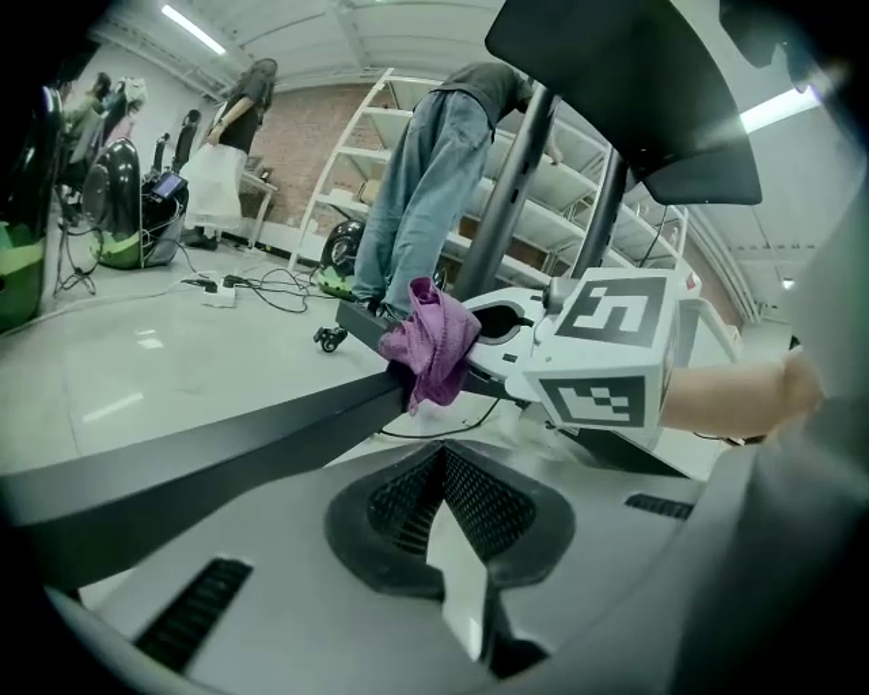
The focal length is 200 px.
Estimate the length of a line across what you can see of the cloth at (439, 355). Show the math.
Real span ≈ 7.5 cm
Edges: (393, 330), (465, 370)
Apparent span = √((465 - 393)² + (370 - 330)²) = 82 px
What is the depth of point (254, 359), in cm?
29.7
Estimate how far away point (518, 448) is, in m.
0.362
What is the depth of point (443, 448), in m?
0.098
